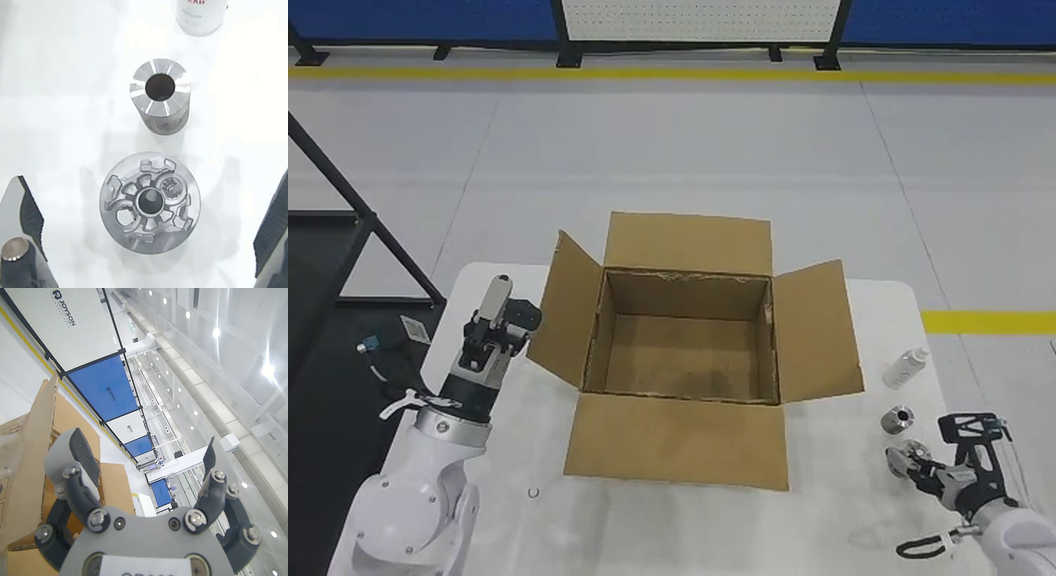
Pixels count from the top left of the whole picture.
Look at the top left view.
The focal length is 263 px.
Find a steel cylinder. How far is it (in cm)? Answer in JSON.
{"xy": [160, 94], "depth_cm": 16.9}
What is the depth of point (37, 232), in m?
0.097
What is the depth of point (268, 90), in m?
0.207
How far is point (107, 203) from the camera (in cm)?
15.4
